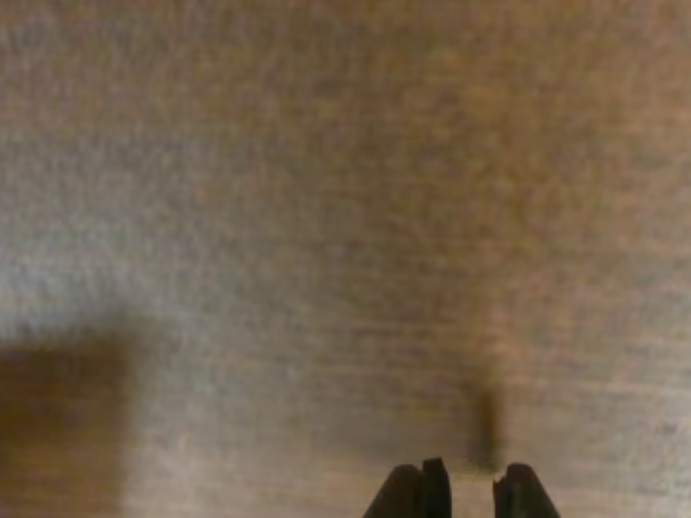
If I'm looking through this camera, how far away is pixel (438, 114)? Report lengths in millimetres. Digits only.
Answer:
93
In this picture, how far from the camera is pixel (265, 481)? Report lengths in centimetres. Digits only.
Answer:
11.8
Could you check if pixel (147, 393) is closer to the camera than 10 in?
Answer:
Yes
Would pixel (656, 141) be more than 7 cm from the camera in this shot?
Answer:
Yes
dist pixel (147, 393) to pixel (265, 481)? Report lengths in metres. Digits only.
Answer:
0.025
